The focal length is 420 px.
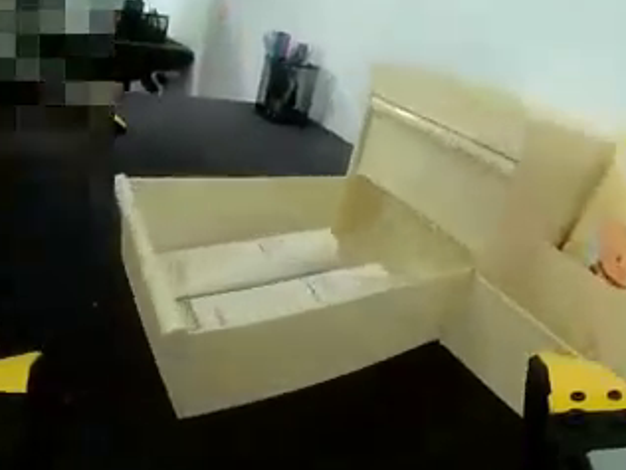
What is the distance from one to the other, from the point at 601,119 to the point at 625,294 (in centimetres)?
18.1

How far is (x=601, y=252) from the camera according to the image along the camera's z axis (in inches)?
10.04

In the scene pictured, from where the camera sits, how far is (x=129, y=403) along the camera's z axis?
16.0cm

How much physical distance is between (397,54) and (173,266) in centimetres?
44.3

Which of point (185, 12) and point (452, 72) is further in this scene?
point (185, 12)

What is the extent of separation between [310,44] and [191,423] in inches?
27.23

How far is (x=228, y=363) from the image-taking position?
159 millimetres

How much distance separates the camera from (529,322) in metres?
0.20

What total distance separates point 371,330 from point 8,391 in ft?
0.53

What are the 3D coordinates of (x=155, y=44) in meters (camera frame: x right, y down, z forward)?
(-0.512, -0.604, 1.188)

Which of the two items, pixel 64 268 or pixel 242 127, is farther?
pixel 242 127

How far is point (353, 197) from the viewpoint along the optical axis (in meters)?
0.32

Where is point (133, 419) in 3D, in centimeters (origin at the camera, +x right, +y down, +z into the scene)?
(-7.3, 8.1, 15.4)

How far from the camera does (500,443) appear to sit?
186mm

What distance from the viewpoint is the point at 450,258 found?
0.809 ft

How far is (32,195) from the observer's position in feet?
0.90

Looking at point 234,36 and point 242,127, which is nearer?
point 242,127

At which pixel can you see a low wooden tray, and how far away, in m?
(625, 334), 0.204 m
